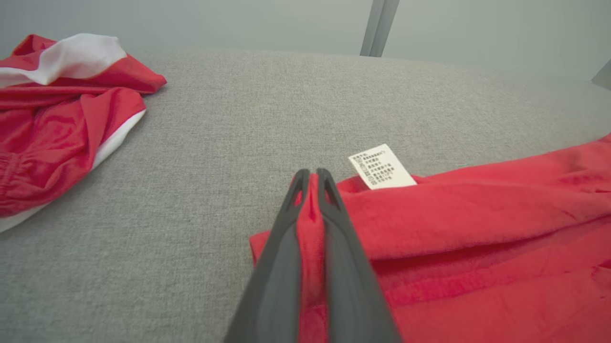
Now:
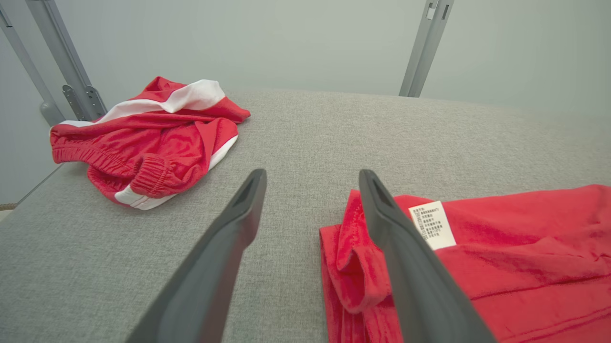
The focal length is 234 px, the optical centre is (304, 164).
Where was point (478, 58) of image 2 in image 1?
[440, 14]
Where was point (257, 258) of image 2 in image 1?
[161, 292]
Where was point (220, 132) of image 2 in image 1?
[116, 108]
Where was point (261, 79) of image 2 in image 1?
[201, 39]
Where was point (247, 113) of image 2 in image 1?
[160, 79]
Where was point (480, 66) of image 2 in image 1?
[442, 23]
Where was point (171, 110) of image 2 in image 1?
[43, 81]
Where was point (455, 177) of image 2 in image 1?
[422, 150]
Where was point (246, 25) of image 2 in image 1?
out of view
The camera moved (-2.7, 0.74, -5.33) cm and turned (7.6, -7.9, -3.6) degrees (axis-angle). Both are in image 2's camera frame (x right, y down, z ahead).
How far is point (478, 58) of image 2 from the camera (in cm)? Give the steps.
Same point in image 1: (440, 14)
Lens distortion: small
With the camera's turn undone = (440, 14) rotated by (-7.6, 7.9, 3.6) degrees = (484, 53)
Disparity in x = 484 - 478 = 6 px, too small to triangulate
Depth ~ 66.3 cm
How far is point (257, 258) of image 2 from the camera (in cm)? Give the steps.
Same point in image 1: (161, 292)
Lens distortion: small
With the camera's turn undone = (161, 292) rotated by (-7.6, 7.9, 3.6) degrees = (184, 315)
Disparity in x = 184 - 257 = -73 px
Pixels from centre = 184 - 304 = -120 px
Depth = (focal length * move right - pixels from centre * move ahead) / disparity = (234 * (-2.7) - (-120) * (-5.33)) / (-73) = (-631.8 - 639.6) / (-73) = -1271.4 / (-73) = 17.4 cm
